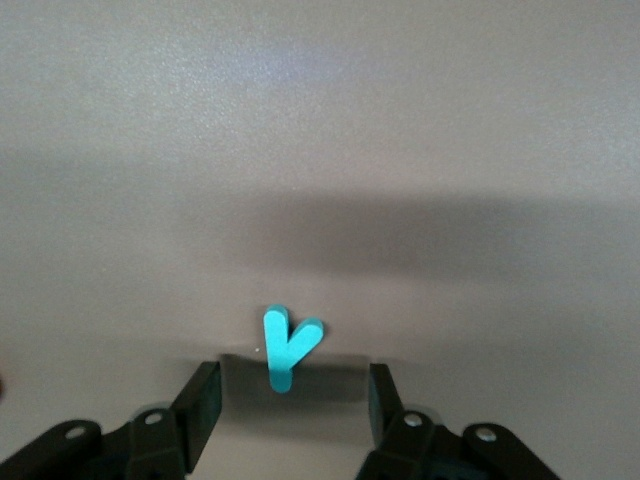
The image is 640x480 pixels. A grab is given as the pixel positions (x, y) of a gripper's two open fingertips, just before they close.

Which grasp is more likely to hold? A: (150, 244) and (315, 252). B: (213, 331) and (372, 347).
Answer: B

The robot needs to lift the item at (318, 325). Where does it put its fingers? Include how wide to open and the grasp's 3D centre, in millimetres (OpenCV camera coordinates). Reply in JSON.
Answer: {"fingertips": [[276, 263], [302, 417]], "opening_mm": 68, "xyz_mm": [-13, 41, 156]}

